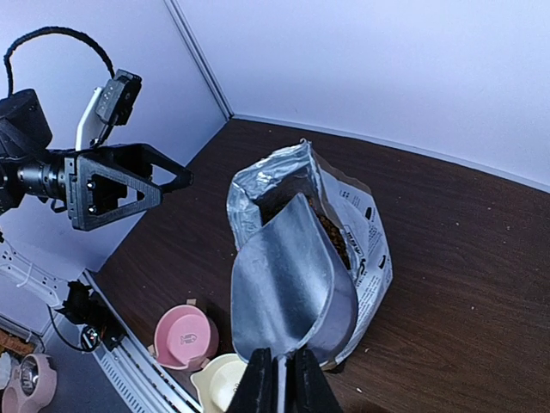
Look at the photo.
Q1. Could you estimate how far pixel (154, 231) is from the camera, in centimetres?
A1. 75.3 cm

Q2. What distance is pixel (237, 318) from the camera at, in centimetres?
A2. 12.8 cm

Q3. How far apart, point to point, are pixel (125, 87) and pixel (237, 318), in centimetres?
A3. 23.1 cm

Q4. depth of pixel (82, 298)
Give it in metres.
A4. 0.533 m

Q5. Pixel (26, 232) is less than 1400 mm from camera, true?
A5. Yes

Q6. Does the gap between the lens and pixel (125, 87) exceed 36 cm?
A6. No

